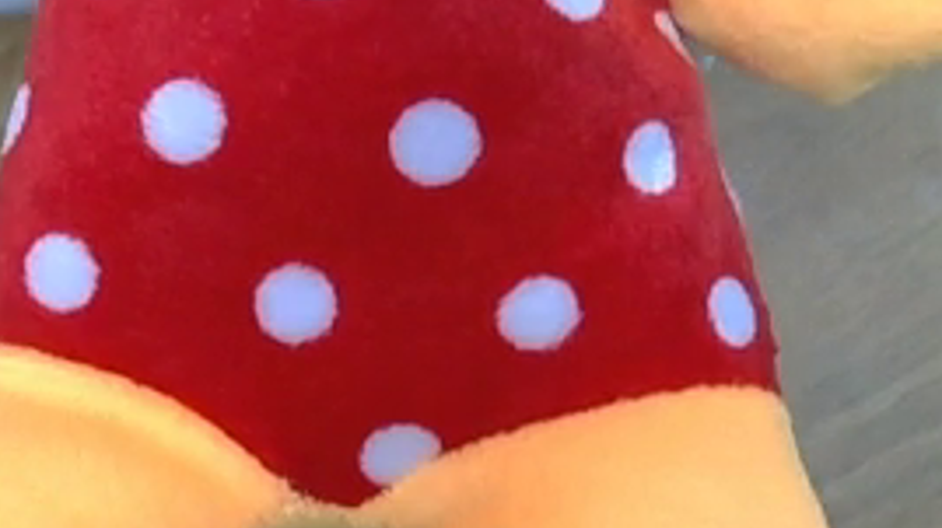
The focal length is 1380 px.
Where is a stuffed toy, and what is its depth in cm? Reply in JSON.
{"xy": [365, 288], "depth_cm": 12.8}
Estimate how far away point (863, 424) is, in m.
0.216
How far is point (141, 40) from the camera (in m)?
0.128
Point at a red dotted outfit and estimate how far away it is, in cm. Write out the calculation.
Position in the image: (365, 183)
Edge pixels: (4, 157), (669, 19)
Apparent size = √((669 - 4)² + (157 - 19)²) = 679 px
Real size ≈ 6.7 cm
Distance from the camera = focal length · real size / apparent size = 1380 · 6.7 / 679 = 13.6 cm
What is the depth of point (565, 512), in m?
0.128
